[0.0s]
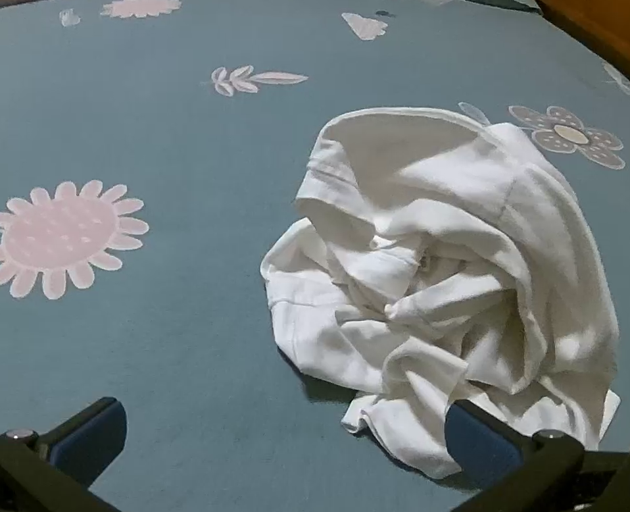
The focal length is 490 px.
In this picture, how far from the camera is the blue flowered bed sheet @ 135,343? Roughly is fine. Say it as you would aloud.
Twelve inches.

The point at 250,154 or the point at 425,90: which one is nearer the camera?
The point at 250,154.

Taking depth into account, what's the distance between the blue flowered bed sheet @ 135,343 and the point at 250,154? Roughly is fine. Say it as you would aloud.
Nine inches.

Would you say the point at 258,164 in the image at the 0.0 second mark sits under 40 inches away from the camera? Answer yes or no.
Yes.

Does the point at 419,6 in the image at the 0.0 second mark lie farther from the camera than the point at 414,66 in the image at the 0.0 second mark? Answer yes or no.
Yes.

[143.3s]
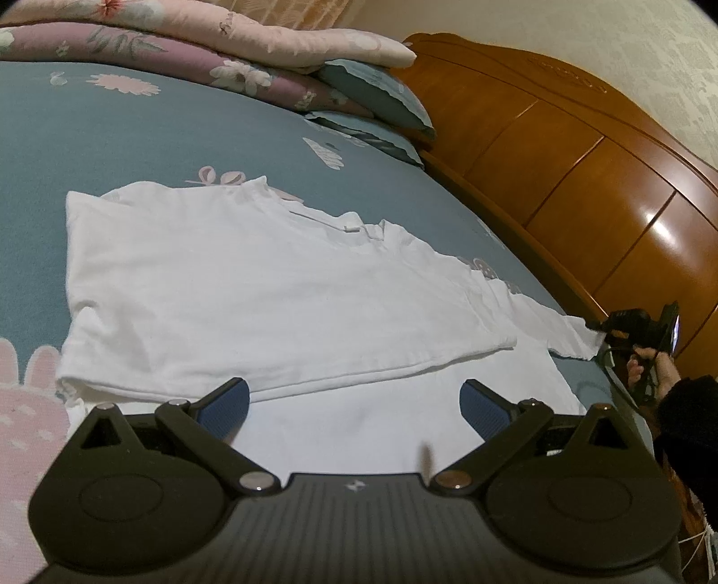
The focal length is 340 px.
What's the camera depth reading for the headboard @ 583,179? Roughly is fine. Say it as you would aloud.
Twenty-six inches.

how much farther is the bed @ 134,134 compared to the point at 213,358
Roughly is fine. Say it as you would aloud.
Five inches.

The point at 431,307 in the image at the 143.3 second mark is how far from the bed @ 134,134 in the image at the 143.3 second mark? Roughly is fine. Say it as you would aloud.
Fourteen inches.

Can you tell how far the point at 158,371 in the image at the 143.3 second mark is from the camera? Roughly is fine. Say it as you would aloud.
Five inches.

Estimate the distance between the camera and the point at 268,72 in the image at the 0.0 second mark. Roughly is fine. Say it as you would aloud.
Twenty-four inches.

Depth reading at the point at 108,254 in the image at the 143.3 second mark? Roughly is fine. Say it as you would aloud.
Six inches.

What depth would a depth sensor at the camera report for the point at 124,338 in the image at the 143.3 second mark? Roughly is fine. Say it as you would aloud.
Five inches.

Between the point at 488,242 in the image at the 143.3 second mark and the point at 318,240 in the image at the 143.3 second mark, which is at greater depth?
The point at 488,242 in the image at the 143.3 second mark.

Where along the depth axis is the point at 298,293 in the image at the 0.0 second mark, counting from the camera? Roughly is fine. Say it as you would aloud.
Thirteen inches.

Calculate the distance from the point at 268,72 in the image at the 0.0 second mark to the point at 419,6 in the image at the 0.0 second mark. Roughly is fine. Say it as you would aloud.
Twenty inches.

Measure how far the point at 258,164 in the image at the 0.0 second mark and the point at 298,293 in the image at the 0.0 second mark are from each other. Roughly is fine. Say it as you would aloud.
Seven inches.

